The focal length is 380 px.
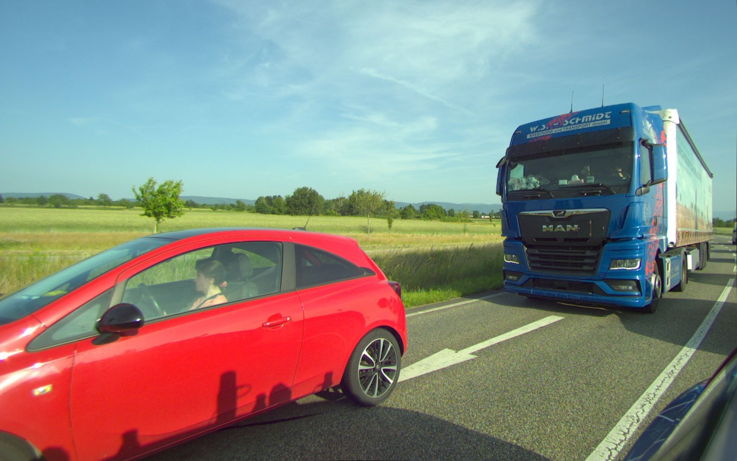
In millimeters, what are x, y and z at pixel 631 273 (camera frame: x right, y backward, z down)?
(4373, -6215, 744)

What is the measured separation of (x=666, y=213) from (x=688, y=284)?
4.31 m

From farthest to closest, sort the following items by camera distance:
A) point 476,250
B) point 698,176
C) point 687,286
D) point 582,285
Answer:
point 476,250, point 698,176, point 687,286, point 582,285

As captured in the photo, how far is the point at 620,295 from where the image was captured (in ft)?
20.8

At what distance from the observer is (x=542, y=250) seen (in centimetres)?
722

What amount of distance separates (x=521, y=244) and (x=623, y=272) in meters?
1.73

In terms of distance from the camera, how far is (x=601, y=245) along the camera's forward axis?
21.9 feet

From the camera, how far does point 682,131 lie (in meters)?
8.64

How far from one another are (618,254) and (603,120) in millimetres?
2259

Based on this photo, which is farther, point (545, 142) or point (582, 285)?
point (545, 142)

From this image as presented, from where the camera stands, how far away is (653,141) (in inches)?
274

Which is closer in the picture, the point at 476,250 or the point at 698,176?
the point at 698,176

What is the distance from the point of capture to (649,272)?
6.28 metres

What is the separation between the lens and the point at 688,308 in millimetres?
7124

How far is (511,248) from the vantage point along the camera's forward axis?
7680mm

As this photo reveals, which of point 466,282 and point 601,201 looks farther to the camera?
point 466,282

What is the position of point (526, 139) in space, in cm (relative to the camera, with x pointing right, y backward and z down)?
(330, -769, -168)

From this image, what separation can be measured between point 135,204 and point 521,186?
81.5ft

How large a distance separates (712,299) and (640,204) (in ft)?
12.7

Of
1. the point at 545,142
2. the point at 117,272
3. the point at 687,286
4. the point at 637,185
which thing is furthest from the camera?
the point at 687,286

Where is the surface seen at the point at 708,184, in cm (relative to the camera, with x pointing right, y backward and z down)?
(1301, -1437, -152)

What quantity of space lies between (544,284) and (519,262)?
23.4 inches

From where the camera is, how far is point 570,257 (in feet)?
22.4
